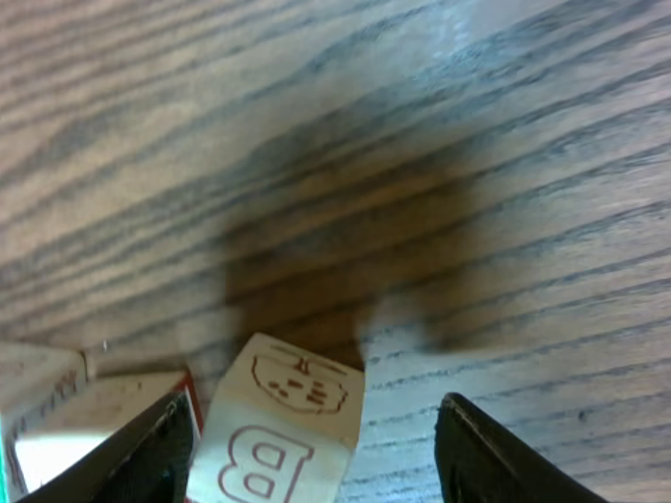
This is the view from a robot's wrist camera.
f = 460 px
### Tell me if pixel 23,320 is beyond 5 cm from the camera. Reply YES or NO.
YES

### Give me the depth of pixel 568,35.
Depth: 3.8 in.

